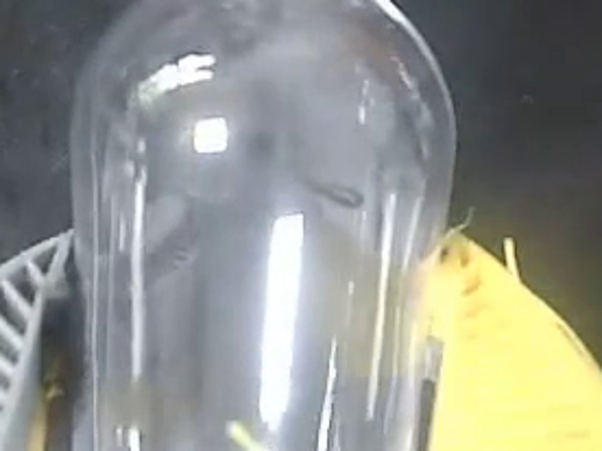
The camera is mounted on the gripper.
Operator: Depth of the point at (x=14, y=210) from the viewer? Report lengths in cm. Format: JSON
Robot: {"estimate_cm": 21.5}
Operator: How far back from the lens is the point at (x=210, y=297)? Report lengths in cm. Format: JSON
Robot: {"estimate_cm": 13.0}
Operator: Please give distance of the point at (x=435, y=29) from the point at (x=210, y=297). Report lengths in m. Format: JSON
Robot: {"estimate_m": 0.092}
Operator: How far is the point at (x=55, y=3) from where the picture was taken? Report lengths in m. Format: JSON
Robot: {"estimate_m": 0.197}
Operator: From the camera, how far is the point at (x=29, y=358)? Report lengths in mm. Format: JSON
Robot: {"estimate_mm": 131}
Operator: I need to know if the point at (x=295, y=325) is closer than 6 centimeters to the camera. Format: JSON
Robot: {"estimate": false}
